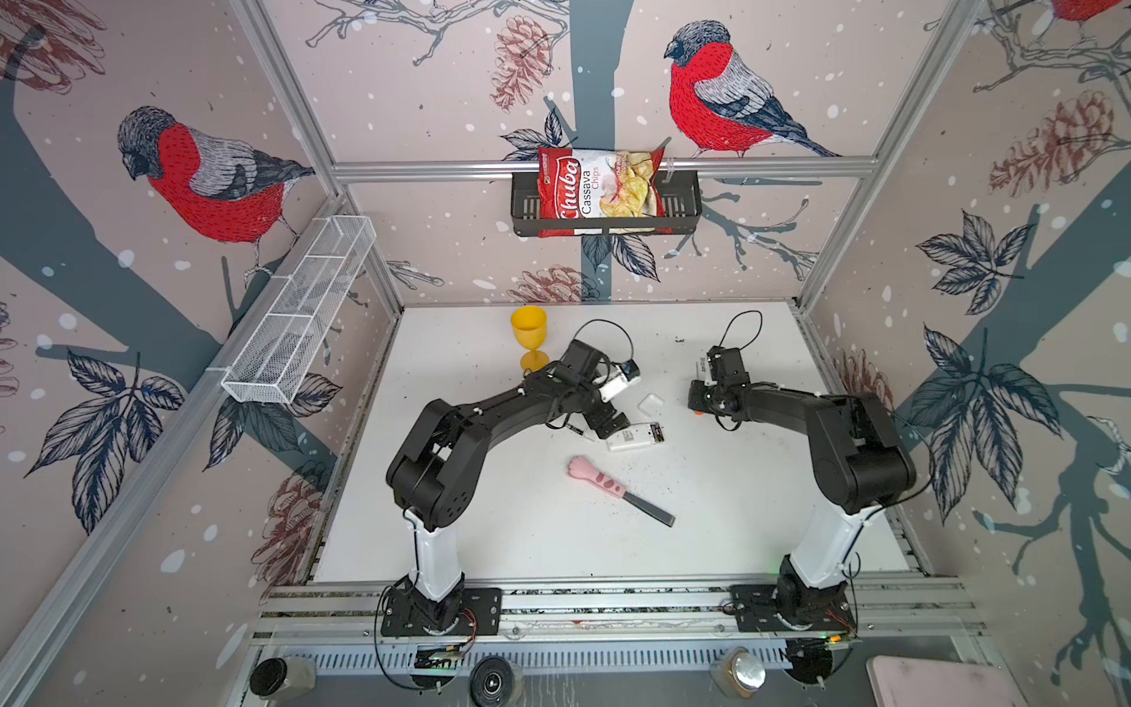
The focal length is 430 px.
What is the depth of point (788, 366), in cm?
109.7
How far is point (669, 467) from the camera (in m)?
0.919
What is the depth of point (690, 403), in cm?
92.4
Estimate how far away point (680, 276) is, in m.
1.217
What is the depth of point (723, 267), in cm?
120.5
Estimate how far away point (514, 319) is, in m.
0.988
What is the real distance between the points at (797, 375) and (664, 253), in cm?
46.5
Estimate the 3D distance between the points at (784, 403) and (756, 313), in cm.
24.9
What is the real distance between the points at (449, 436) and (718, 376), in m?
0.507
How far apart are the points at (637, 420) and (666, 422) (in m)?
0.068
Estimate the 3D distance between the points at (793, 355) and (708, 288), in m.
0.296
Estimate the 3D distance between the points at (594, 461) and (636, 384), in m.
0.210
